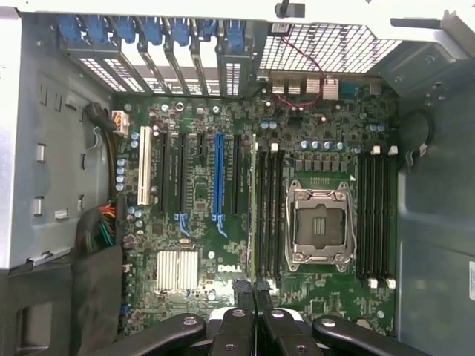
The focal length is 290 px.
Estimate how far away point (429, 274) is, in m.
0.280
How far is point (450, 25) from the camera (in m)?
0.200
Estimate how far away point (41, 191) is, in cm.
21.2
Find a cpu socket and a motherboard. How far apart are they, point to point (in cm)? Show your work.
Cpu socket: pixel (319, 219), depth ~ 33.0 cm
Motherboard: pixel (257, 188), depth ~ 33.0 cm
Offset across the image ~ 7.8 cm
Depth offset = 33.0 - 33.0 = 0.0 cm
Distance = sqrt(offset across the image**2 + depth offset**2) = sqrt(7.8**2 + 0.0**2) = 7.8 cm
